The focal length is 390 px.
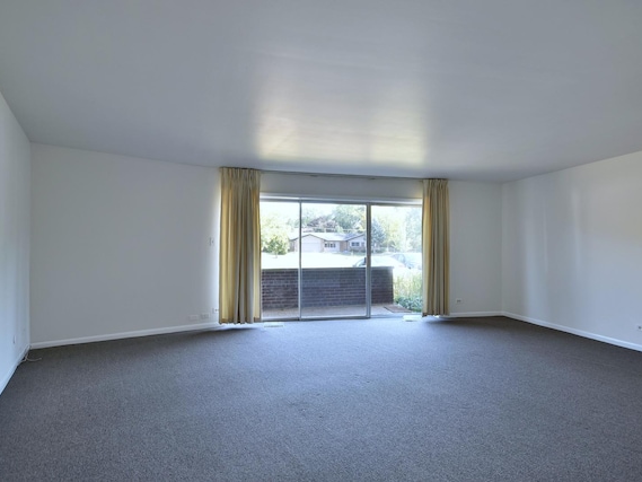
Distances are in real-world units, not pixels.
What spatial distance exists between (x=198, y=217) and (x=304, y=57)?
402cm

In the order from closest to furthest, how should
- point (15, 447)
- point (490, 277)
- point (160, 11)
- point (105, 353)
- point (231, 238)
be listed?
point (160, 11) → point (15, 447) → point (105, 353) → point (231, 238) → point (490, 277)

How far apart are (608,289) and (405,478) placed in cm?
474

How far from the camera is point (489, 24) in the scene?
2.15m

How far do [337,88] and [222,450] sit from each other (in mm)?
2730

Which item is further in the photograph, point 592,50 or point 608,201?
point 608,201

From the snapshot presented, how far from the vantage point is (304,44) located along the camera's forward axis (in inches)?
94.1

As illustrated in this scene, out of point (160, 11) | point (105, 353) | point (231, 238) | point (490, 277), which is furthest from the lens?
point (490, 277)

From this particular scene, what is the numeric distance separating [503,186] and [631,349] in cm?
346

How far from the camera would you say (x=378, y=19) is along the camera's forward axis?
212 cm

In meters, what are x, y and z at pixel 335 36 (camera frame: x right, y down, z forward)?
(0.09, -1.20, 2.29)

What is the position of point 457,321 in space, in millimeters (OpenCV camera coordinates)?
(2416, 1418, 6864)

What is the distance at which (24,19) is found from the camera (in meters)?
2.18

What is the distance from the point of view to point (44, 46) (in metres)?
2.48

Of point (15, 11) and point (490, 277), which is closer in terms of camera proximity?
point (15, 11)

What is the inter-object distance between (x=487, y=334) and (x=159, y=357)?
4.60 meters

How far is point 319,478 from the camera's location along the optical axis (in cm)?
227

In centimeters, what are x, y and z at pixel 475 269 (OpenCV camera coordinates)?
(291, 53, 730)

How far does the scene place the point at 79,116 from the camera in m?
3.81

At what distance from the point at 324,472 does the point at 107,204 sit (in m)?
4.65

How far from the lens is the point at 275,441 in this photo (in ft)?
8.83

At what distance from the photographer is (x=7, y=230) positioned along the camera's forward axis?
3.71m

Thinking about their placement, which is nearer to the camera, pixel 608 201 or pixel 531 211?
pixel 608 201
